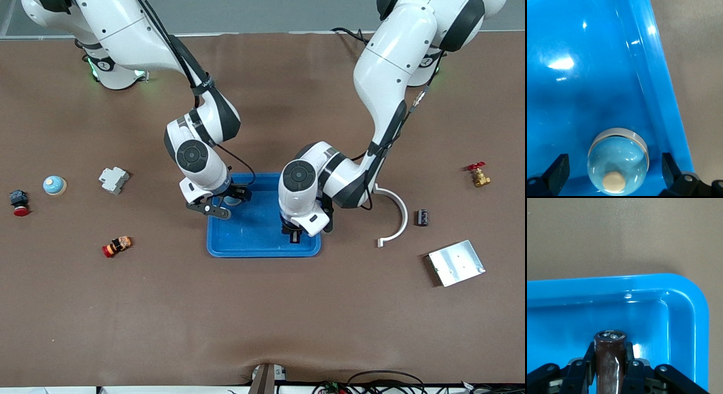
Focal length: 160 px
Is the brown electrolytic capacitor at (609, 362) nearer the camera than the surface at (617, 270) is?

yes

Compute the depth of the surface at (708, 213) in camera coordinates. (Unit: cm) A rough figure will do. Digits only.

15

If I'm looking through this camera, how far away is the surface at (575, 208) (cm)? A rough figure will do. Digits only.

14

Between the surface at (708, 213) and the surface at (617, 270), how far is it (cm)? A rough figure will do. Digits only.

10

Is it more than 30 cm from the camera to the surface at (618, 380)?

no

i need the depth for the surface at (668, 358)
(Unit: cm) A rough figure will do. Digits only.

16

